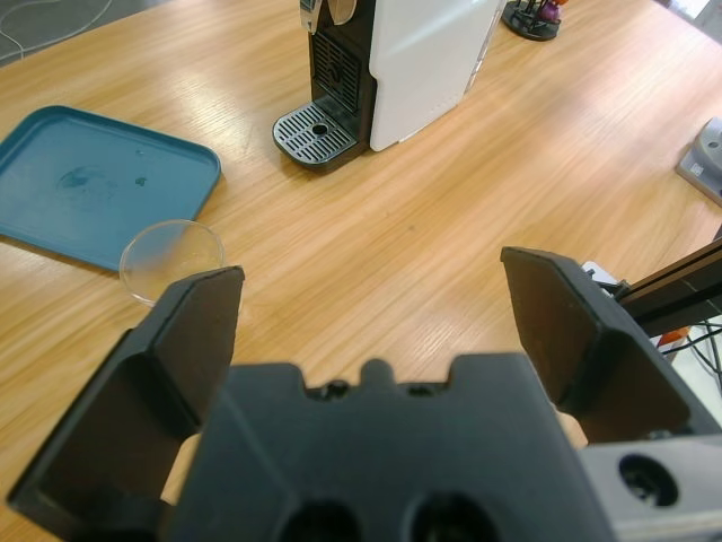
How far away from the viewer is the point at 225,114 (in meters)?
0.421

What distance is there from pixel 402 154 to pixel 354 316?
0.231m

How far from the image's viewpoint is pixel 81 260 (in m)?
0.319

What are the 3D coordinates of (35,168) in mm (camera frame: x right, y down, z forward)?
(-365, -136, 356)

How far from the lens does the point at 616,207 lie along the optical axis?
440 mm

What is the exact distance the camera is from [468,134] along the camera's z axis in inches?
18.13

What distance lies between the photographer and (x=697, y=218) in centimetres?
45.1

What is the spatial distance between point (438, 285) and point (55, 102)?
512 mm

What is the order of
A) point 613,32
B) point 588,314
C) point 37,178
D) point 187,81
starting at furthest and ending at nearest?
point 613,32
point 187,81
point 37,178
point 588,314

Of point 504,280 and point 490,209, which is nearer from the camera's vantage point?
point 504,280

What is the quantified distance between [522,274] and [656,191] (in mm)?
519

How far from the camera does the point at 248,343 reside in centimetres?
31.7

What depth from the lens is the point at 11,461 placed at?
25.5 centimetres

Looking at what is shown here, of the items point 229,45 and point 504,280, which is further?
point 229,45

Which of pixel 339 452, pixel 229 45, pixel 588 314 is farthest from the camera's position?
pixel 229 45

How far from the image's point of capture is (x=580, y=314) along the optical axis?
0.079 meters

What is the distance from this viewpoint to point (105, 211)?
34.7 cm

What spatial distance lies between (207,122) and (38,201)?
19.8cm

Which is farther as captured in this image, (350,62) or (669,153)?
(669,153)

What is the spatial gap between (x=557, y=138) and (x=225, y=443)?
0.576m

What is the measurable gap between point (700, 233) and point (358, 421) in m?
0.603

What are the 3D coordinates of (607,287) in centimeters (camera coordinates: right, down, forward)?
(24.8, -0.6, 34.6)

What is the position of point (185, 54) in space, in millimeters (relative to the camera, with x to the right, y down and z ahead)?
(-251, -327, 454)
